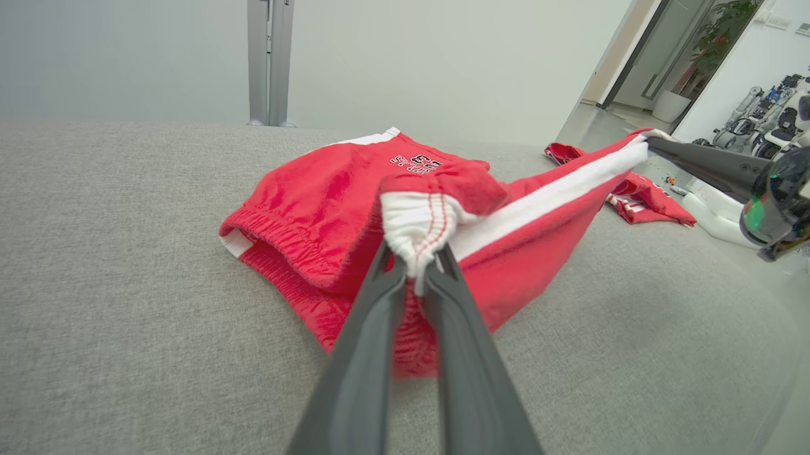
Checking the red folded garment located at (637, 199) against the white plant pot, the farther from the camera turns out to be the white plant pot.
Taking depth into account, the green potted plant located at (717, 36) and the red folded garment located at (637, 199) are 212.6 inches apart.
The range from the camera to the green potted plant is 146.5 inches.
